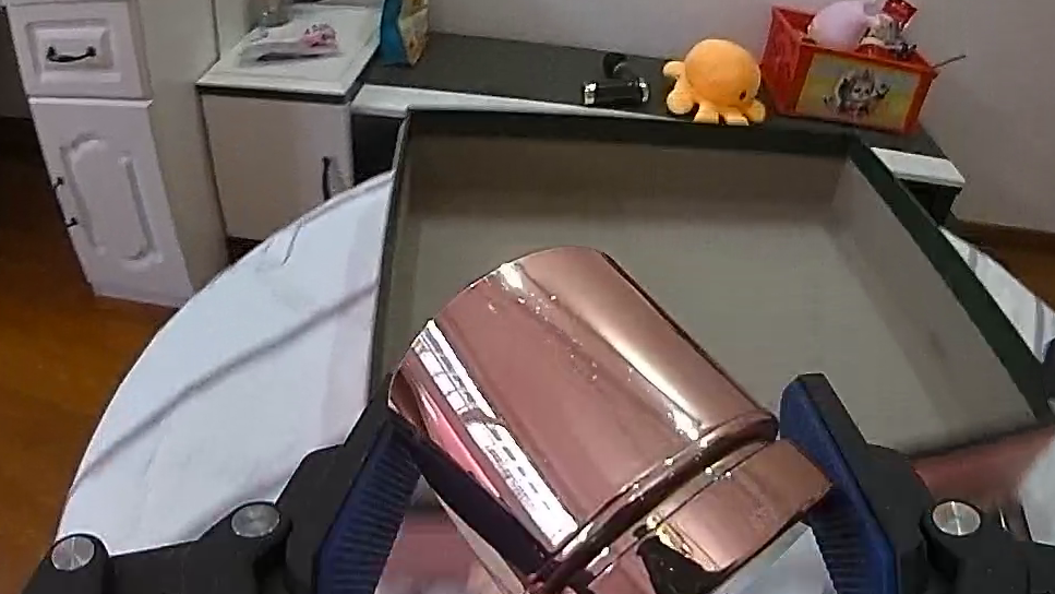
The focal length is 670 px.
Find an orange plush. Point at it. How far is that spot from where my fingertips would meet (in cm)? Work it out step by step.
Where the fingertips would meet: at (597, 386), depth ≈ 13.1 cm
Orange plush: at (720, 75), depth ≈ 117.3 cm
Forward = object depth − fingertip depth = 117.3 − 13.1 = 104.2 cm
Right of the fingertips ≈ 21.9 cm
Down from the fingertips ≈ -27.6 cm
Total distance = √(forward² + right² + down²) = √(104.2² + 21.9² + (-27.6)²) = 110.0 cm
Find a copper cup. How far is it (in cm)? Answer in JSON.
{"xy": [611, 475], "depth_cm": 7.9}
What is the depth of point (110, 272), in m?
1.088
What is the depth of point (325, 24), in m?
1.255
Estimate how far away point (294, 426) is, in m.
0.243
